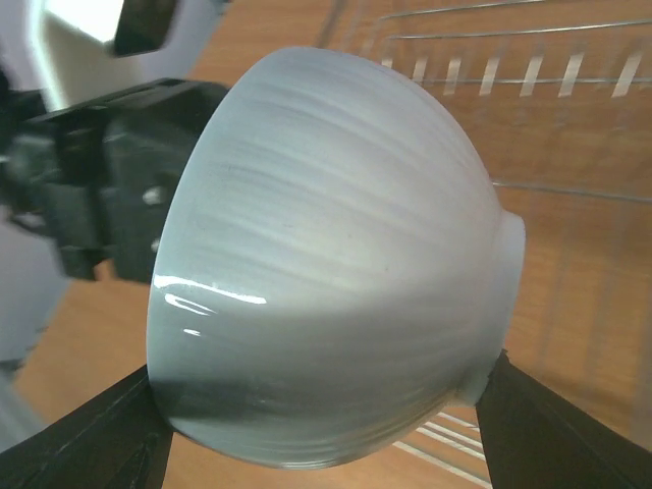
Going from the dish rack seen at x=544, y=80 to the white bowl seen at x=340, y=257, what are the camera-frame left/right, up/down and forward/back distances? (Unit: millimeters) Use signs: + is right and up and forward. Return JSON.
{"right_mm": -210, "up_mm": -157, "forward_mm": -310}
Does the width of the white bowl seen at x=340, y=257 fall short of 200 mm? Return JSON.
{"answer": true}
